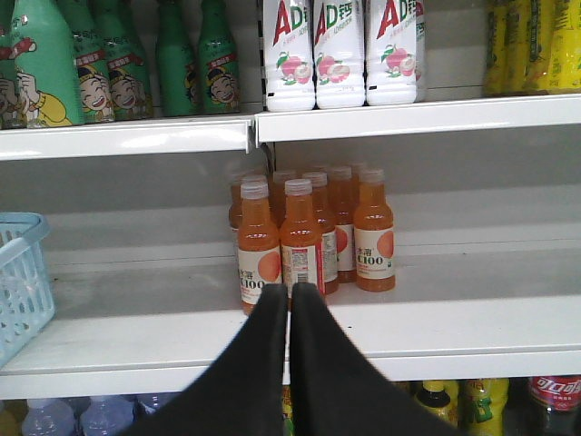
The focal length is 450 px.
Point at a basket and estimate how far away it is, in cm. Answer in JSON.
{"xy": [27, 304], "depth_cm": 64.3}
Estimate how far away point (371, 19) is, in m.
0.553
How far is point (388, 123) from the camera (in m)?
0.477
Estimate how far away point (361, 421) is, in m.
0.060
